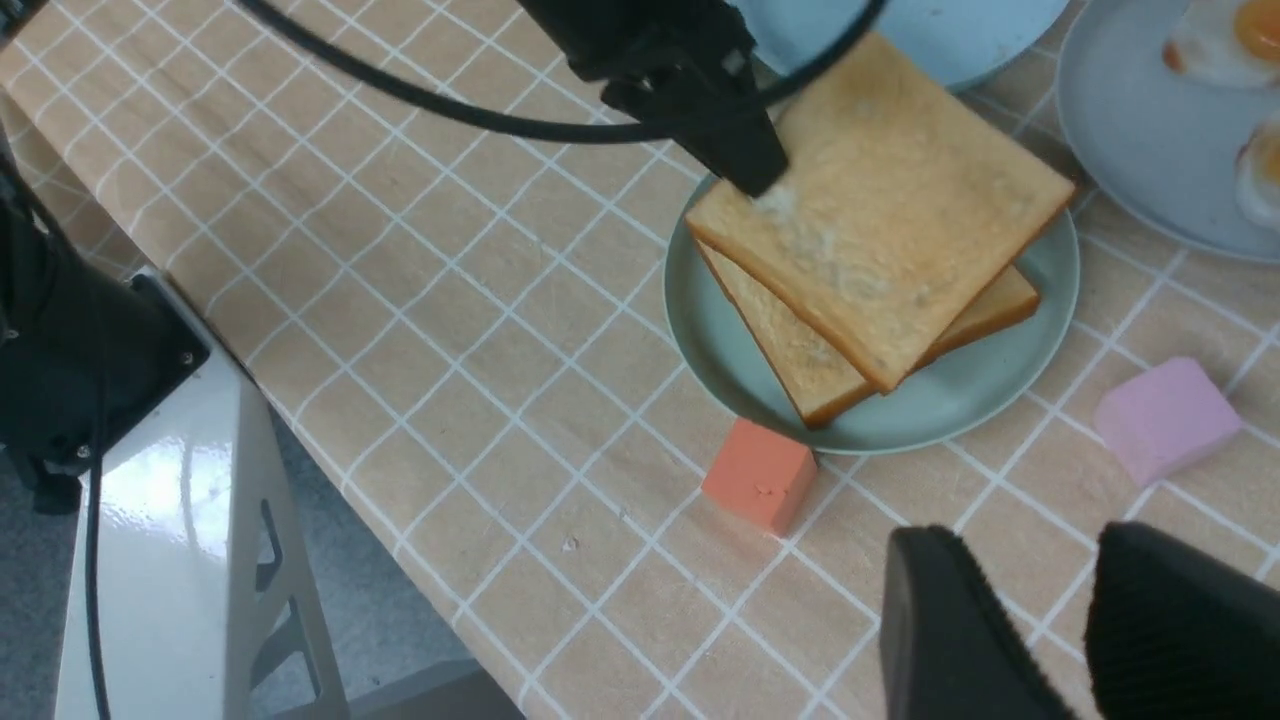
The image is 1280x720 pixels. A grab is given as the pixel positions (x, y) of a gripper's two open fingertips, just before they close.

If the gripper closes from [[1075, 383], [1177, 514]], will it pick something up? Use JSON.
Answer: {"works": true}

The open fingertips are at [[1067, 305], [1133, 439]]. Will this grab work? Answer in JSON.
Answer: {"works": false, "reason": "finger_hits_object"}

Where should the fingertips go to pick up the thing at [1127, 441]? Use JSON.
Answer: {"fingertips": [[1094, 484], [1222, 378]]}

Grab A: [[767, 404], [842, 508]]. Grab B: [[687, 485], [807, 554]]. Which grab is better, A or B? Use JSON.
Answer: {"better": "B", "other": "slips"}

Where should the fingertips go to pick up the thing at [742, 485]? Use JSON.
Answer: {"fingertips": [[707, 458], [823, 515]]}

